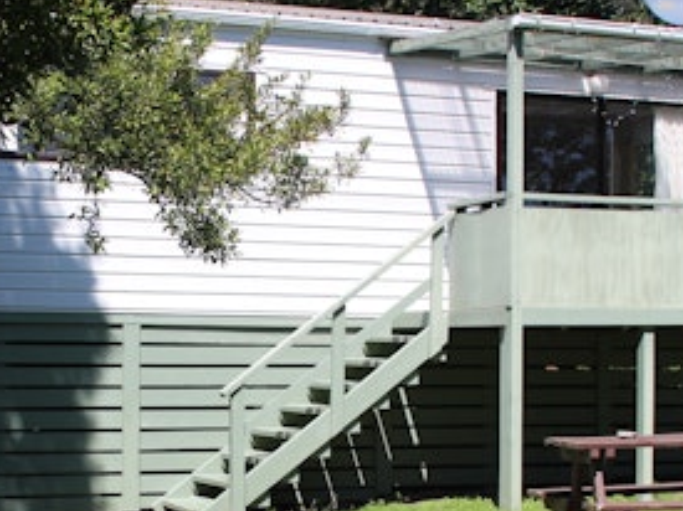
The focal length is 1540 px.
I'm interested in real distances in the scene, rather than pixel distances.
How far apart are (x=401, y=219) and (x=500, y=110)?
1714mm

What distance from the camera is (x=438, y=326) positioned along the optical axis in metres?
14.1

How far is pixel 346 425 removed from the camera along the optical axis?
1352 centimetres

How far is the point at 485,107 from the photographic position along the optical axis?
634 inches

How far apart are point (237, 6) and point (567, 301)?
418 centimetres

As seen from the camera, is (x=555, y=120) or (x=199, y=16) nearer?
(x=199, y=16)

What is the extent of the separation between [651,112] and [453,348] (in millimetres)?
3548

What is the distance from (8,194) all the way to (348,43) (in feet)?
12.0

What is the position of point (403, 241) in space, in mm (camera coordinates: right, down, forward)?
(607, -126, 15482)

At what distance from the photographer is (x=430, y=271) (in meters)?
14.8

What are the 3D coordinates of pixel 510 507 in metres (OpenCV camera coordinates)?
(1.51, 2.26, 13.83)

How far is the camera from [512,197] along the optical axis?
1356 cm

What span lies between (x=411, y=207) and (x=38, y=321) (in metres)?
3.93

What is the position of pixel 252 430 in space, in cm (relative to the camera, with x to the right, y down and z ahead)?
(-82, 161, 1408)

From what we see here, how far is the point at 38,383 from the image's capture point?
46.3 ft

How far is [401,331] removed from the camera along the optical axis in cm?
1475

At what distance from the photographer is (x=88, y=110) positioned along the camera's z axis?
10225 millimetres

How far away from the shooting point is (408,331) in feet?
48.5

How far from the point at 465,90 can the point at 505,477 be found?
13.7 feet
